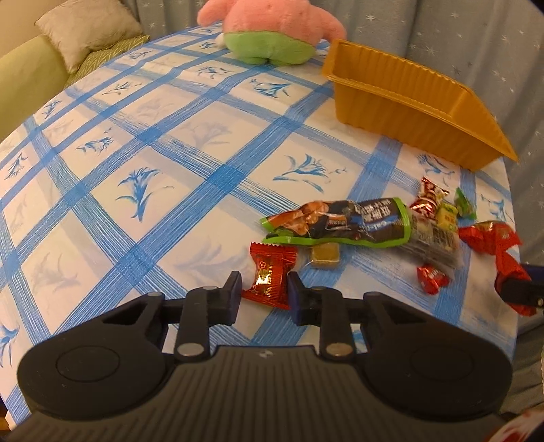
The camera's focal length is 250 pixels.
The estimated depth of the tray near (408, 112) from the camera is 23 centimetres.
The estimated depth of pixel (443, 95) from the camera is 33 centimetres.
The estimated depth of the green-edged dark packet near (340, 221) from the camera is 18 centimetres.
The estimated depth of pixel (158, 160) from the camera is 24 centimetres.
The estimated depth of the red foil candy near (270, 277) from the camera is 16 centimetres.
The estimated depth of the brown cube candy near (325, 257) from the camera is 18 centimetres.
